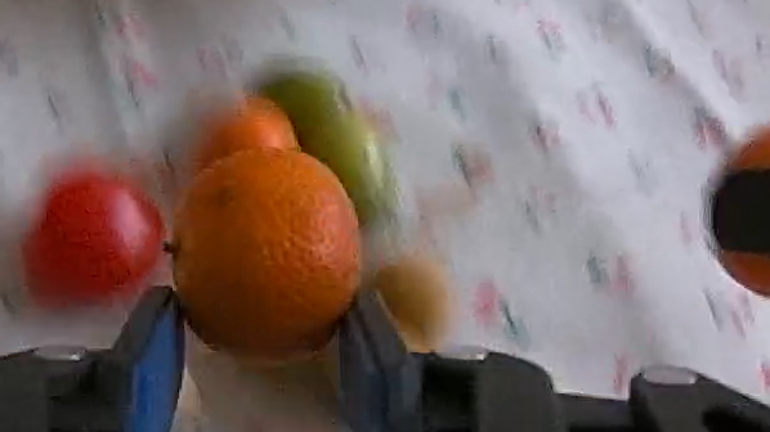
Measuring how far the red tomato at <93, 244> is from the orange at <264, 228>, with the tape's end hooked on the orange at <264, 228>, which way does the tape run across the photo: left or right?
Left.
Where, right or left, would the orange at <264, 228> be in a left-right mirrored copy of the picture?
Right.
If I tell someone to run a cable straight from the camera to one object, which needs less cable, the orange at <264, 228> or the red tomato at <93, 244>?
The orange.
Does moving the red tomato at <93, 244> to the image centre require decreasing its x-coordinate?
No.
